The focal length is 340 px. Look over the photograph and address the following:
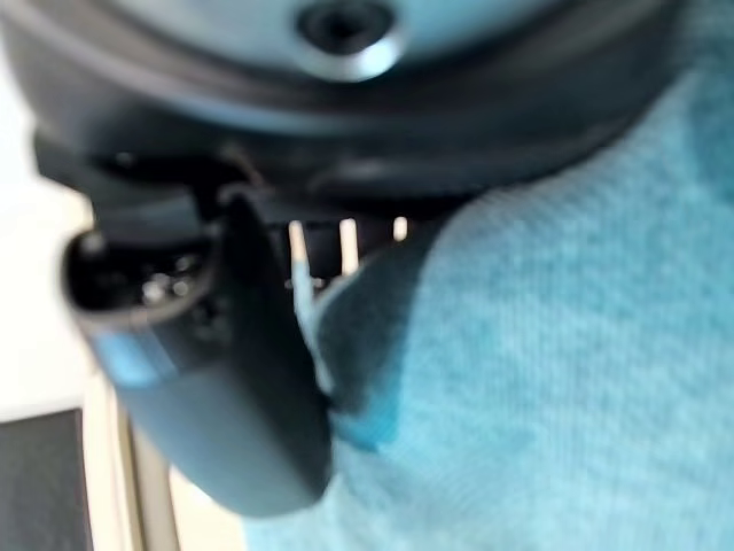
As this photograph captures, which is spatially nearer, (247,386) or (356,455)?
(247,386)

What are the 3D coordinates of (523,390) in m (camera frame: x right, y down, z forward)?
(0.033, 0.021, 0.071)

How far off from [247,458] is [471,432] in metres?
0.050

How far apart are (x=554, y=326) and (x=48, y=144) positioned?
0.298ft

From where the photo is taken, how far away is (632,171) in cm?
5.5

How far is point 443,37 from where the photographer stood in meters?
0.044

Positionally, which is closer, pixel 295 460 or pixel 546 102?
pixel 546 102

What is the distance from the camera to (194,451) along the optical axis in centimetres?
7.0

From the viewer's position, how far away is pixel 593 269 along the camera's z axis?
0.199 feet

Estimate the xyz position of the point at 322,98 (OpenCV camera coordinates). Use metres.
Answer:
(-0.006, -0.027, 0.049)

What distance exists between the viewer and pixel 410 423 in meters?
0.085

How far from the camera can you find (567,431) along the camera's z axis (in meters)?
0.069

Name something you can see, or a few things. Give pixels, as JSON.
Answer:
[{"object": "cloth", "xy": [549, 378]}]

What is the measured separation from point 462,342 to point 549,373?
0.017 metres

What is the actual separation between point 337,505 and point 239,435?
4.8cm

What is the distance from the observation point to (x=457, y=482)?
3.38 inches

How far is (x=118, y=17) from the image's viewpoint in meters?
0.040

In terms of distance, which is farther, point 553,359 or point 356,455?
point 356,455
